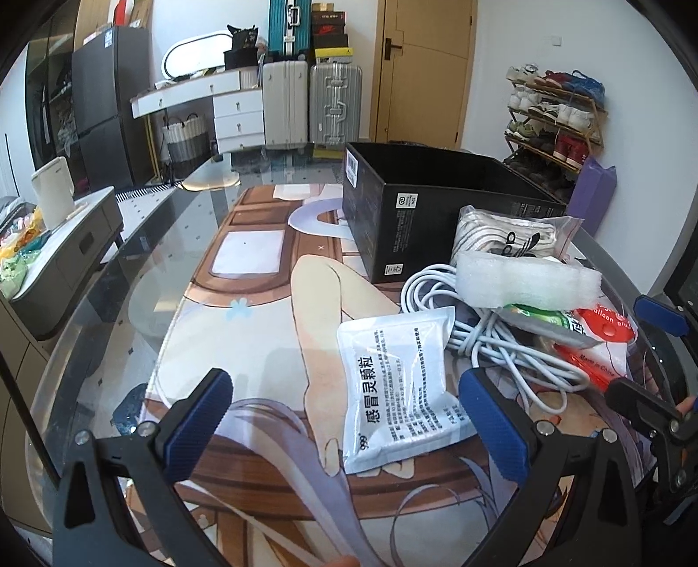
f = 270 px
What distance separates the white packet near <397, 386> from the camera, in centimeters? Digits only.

12.5

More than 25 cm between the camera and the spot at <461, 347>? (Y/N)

N

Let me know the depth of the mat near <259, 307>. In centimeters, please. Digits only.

17.0

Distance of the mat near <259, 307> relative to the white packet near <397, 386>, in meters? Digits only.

0.100

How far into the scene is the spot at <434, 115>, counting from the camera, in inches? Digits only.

82.6

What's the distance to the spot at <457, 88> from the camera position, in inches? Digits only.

75.2

